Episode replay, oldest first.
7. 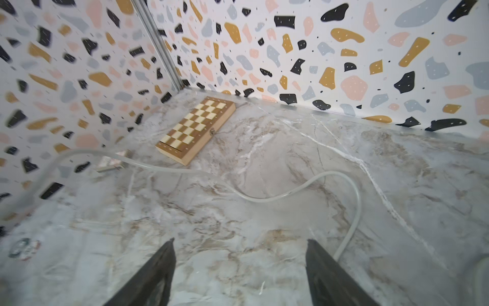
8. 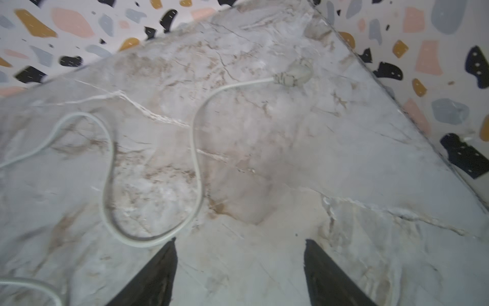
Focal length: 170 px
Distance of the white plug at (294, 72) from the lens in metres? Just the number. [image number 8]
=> 0.250
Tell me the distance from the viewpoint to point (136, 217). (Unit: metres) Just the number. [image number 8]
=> 0.234
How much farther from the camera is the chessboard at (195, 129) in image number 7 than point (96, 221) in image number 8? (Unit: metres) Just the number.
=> 0.254
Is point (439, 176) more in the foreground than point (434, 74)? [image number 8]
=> yes
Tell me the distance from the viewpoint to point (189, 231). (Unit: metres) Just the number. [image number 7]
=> 0.338
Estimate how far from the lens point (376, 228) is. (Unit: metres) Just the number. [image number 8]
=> 0.186
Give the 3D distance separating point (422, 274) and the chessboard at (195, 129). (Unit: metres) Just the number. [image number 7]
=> 0.505
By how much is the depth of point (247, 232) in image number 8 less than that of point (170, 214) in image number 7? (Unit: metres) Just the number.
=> 0.168
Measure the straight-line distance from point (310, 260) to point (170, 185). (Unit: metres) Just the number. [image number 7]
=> 0.399
